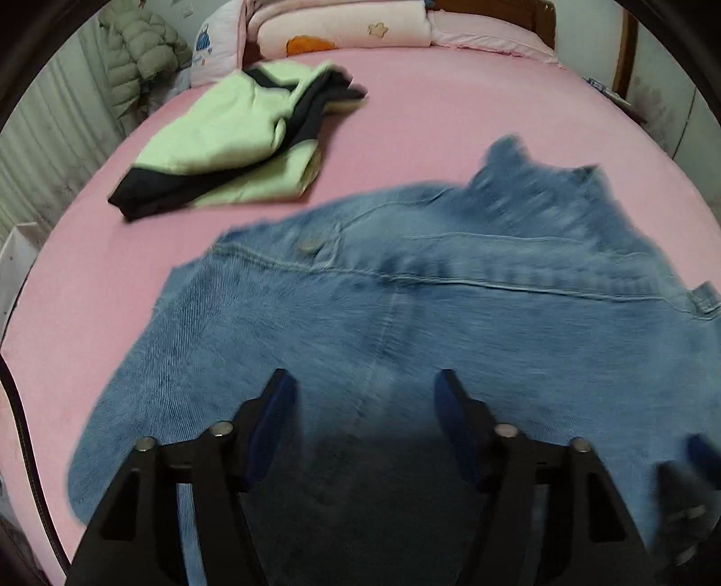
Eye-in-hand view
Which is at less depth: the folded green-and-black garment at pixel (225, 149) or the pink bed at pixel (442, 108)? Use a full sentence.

Of the two, the folded green-and-black garment at pixel (225, 149) and the pink bed at pixel (442, 108), the one nearest the camera is the folded green-and-black garment.

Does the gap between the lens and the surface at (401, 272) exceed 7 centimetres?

yes

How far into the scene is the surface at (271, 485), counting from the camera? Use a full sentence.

The range from the camera to the surface at (271, 485) is 10 centimetres.

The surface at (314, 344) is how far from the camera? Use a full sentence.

The estimated depth of the surface at (314, 344) from the camera is 13 centimetres.

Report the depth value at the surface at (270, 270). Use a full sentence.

In this image, the depth of the surface at (270, 270) is roughly 16 centimetres.

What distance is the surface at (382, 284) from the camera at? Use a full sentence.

In this image, the depth of the surface at (382, 284) is roughly 14 centimetres.

